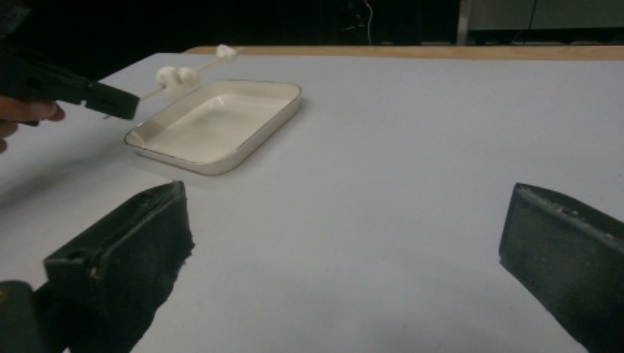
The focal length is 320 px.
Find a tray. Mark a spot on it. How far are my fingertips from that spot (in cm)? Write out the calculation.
Where the fingertips would meet: at (336, 195), depth: about 11.2 cm
Tray: at (205, 134), depth: about 33.5 cm
Ahead = object depth - fingertip depth = 33.5 - 11.2 = 22.3 cm
Right of the fingertips: about -12.0 cm
Down from the fingertips: about -5.0 cm
Total distance = sqrt(ahead^2 + right^2 + down^2) = sqrt(22.3^2 + (-12.0)^2 + (-5.0)^2) = 25.8 cm
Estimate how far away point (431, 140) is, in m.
0.259
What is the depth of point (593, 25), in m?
1.299
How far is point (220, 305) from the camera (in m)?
0.177
